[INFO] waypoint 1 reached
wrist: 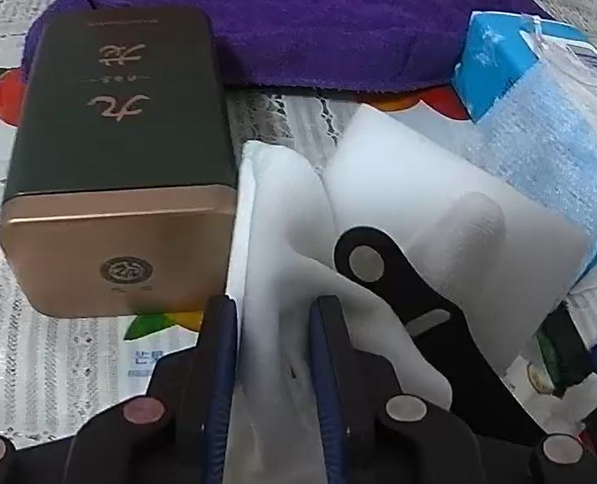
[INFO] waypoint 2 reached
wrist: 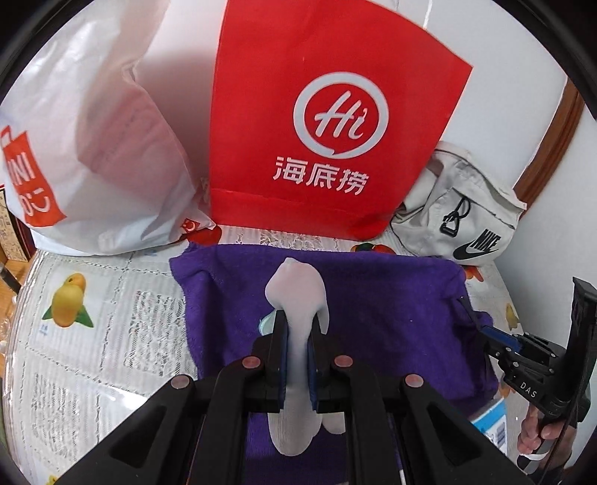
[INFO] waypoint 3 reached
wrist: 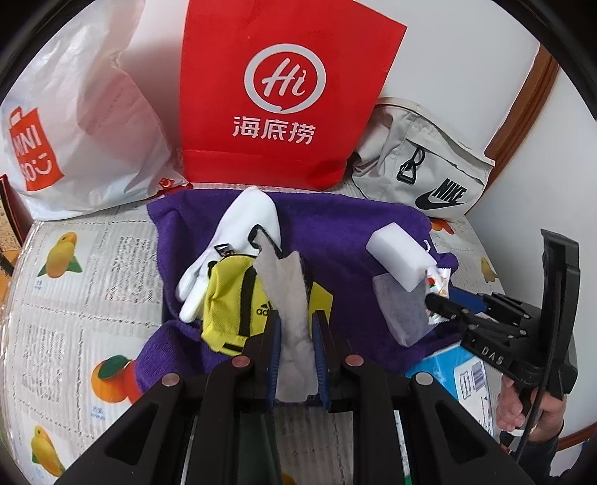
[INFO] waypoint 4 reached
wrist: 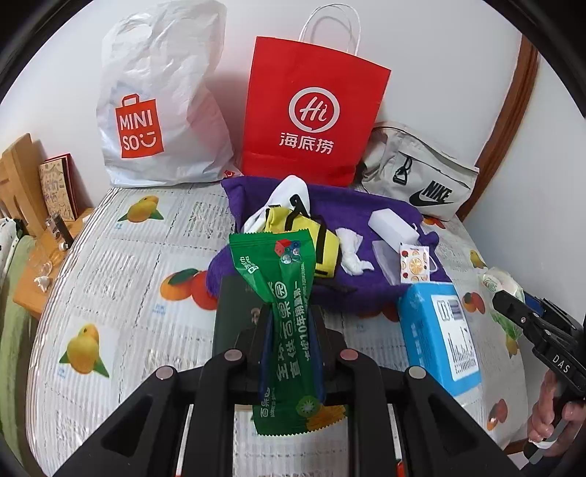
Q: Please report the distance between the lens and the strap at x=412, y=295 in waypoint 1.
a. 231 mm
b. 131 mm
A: b
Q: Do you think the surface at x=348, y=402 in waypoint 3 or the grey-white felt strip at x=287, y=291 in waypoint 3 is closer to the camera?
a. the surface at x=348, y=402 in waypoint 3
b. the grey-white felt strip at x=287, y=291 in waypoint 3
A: a
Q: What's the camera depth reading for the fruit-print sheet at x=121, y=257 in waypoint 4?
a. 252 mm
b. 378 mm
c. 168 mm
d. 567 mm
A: a
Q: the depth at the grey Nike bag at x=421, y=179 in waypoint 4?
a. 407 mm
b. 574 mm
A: a
